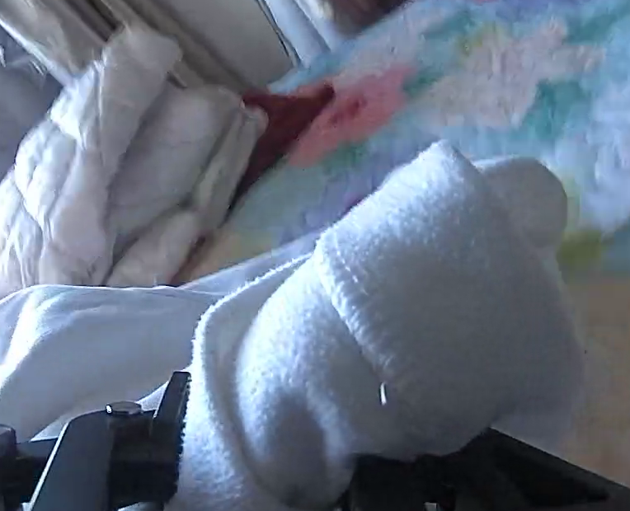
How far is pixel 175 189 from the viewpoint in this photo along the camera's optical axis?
580 millimetres

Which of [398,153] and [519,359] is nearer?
[519,359]

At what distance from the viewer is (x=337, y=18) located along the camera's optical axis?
40.76 inches

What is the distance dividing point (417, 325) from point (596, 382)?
0.169 meters

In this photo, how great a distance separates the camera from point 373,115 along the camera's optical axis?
556 millimetres

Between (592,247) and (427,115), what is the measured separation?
9.75 inches

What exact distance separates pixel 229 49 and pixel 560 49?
1275mm

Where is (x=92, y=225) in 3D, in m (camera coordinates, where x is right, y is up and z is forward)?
(-0.190, 0.026, 0.505)

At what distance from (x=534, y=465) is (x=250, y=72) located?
5.315 ft

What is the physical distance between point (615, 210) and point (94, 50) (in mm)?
1296

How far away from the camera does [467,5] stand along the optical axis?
624mm

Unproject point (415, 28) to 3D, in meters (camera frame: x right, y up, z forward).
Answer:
(0.122, 0.261, 0.675)

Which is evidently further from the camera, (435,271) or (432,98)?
(432,98)

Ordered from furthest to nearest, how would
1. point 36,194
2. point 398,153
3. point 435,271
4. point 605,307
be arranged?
point 36,194 > point 398,153 > point 605,307 > point 435,271

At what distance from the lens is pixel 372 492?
72 mm

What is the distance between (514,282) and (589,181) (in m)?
0.252

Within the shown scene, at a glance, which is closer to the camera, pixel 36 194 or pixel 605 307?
pixel 605 307

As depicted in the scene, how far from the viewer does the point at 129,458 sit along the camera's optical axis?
0.086m

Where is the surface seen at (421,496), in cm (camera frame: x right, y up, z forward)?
(1.4, -3.0, 7.2)

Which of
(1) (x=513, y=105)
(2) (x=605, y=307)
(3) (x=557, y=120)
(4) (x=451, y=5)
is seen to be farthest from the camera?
(4) (x=451, y=5)

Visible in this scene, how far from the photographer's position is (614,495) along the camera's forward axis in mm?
69

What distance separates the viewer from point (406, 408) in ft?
0.257

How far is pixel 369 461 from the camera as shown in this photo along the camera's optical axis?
80mm
